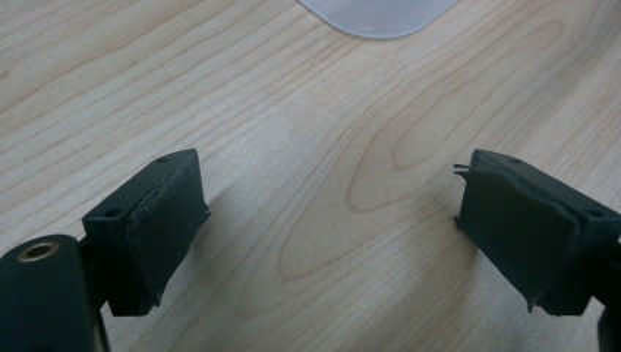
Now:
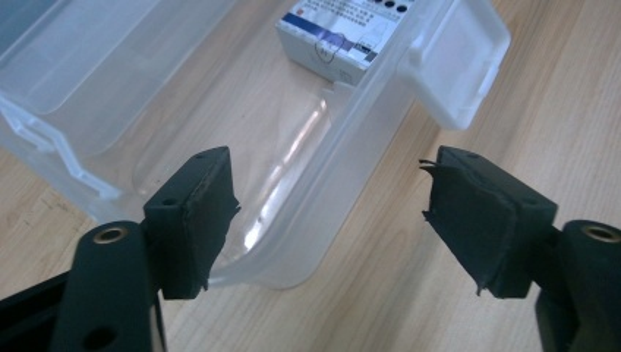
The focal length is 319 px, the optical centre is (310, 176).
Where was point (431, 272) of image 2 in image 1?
[595, 76]
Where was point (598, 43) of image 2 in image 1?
out of view
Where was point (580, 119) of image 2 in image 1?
out of view
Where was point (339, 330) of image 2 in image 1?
[442, 107]
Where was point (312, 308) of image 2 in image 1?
[405, 73]
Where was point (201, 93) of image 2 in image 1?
out of view
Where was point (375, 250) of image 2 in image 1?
[513, 33]
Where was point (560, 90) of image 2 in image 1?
out of view
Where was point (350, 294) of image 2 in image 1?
[467, 71]
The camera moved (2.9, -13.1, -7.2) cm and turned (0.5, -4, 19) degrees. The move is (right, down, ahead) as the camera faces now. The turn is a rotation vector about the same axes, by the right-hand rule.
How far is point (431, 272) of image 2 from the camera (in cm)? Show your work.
Match in image 1: (595, 76)
Lens distortion: small
Corrected for the turn = (595, 76) rotated by (-0.5, 4, -19) degrees = (584, -23)
Shift in y = -23 - 272 = -295 px
Pixels from centre = -23 - 176 = -199 px
Depth = (focal length * move down - pixels from centre * move ahead) / shift = (319 * (-13.1) - (-199) * (-7.2)) / (-295) = (-4178.9 - 1432.8) / (-295) = -5611.7 / (-295) = 19.0 cm
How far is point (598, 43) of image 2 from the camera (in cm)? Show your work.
Match in image 1: out of view, so can't triangulate
Estimated depth ~ 22.6 cm
